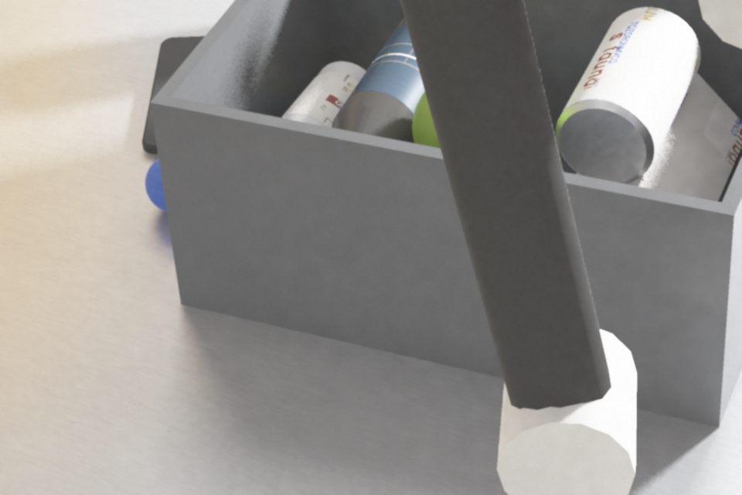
Prompt: Give an estimate of the distance between the spot at (x=214, y=8) and the can seen at (x=628, y=96). Give it in feet. Digits only.
Response: 1.7

Prompt: Say how far the spot at (x=417, y=97) is from the spot at (x=399, y=33). Give it in feet. Digits only.
Response: 0.2

Prompt: What is the distance between the camera and the can seen at (x=628, y=96) in feet? Digits only.
Response: 4.2

Prompt: If I'm looking through this camera, how far away is the spot at (x=328, y=183) in feet? Digits only.
Response: 4.2

